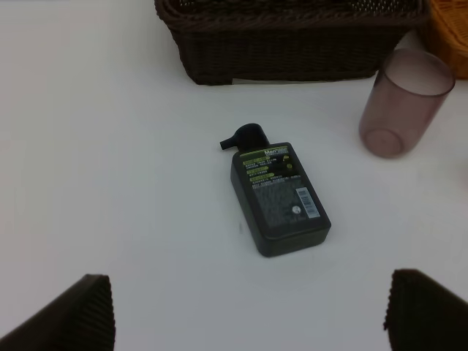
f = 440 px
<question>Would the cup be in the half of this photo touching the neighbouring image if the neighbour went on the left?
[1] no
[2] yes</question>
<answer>1</answer>
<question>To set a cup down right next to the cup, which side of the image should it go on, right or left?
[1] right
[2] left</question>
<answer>1</answer>
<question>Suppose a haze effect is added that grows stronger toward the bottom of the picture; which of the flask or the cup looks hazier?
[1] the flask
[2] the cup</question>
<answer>1</answer>
